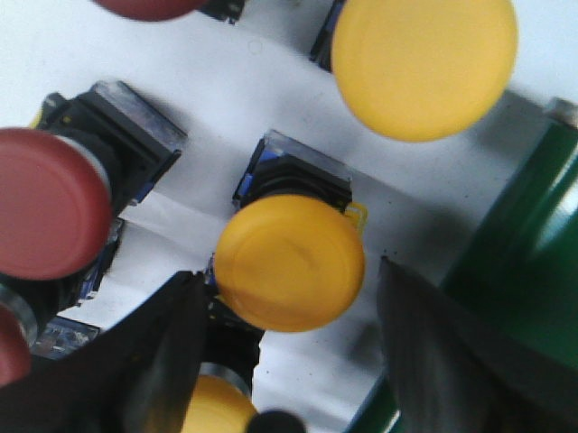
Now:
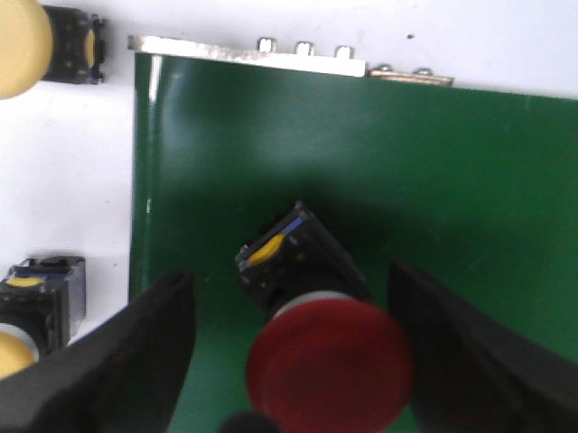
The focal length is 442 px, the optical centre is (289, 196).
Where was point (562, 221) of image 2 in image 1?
out of view
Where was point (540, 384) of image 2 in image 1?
on the gripper
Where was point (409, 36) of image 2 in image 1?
out of view
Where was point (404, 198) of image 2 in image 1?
out of view
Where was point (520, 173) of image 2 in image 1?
out of view
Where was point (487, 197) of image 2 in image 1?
out of view
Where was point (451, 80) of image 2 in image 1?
out of view
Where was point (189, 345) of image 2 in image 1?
on the gripper
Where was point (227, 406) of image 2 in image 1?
out of view
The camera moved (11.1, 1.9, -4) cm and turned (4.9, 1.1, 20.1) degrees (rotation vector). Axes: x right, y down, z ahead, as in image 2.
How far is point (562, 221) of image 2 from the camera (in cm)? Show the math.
Same point in image 1: out of view, so can't triangulate
Depth: about 17.9 cm
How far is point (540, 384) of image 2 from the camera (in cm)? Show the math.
Same point in image 1: it moves with the camera, so can't triangulate
Depth: about 6.6 cm
